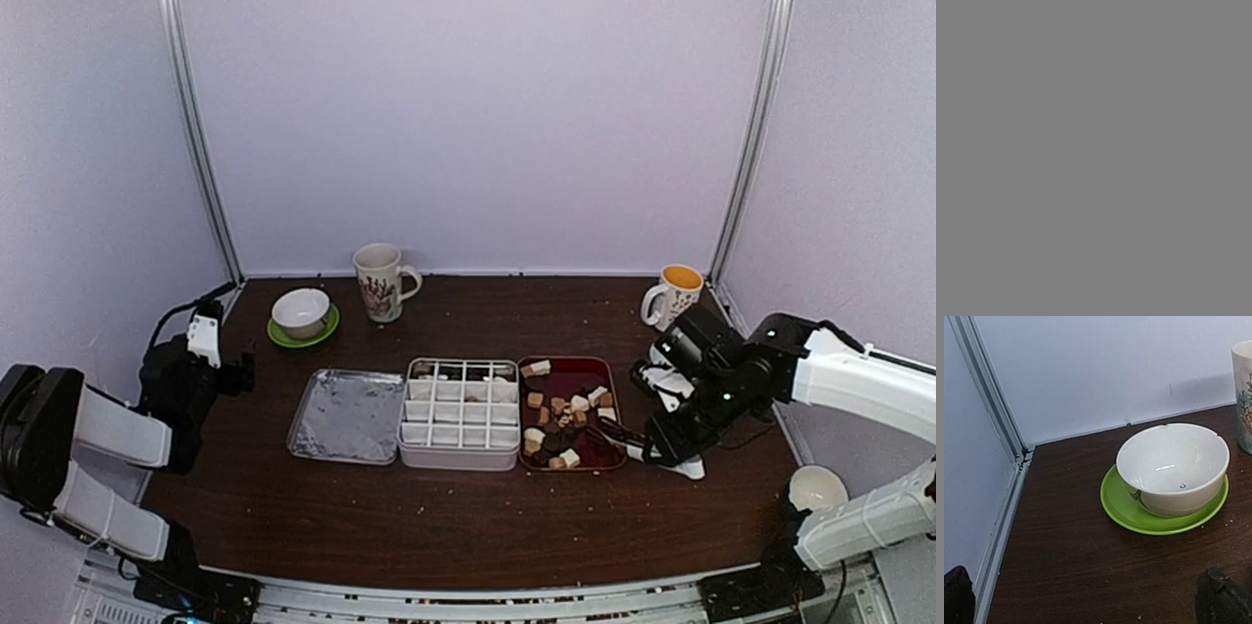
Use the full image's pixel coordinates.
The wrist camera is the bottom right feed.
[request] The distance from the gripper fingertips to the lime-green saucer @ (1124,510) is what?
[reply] The distance separating the lime-green saucer @ (1124,510) from the fingertips is 206 millimetres.
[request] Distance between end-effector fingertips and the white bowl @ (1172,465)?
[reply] The white bowl @ (1172,465) is located 246 millimetres from the end effector's fingertips.
